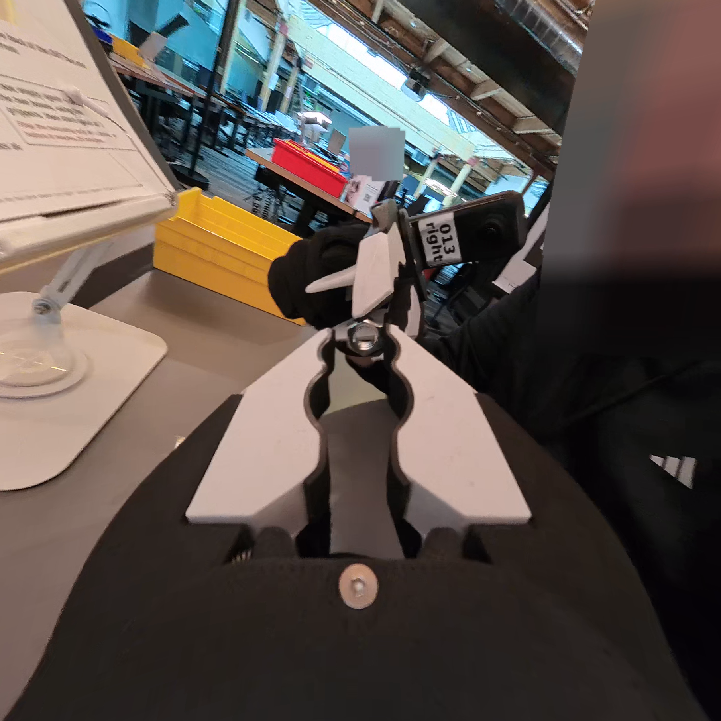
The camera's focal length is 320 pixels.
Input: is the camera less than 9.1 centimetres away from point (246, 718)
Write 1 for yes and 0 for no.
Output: 1
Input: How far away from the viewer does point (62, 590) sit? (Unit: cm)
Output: 20.3 centimetres, roughly.
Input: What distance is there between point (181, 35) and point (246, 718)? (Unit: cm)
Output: 760.5 centimetres
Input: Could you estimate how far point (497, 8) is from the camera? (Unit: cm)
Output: 311.7 centimetres from the camera.
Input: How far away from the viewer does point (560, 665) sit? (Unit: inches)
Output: Point (560, 665) sits about 1.6 inches away.
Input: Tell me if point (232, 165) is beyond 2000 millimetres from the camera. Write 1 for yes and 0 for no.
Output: 1
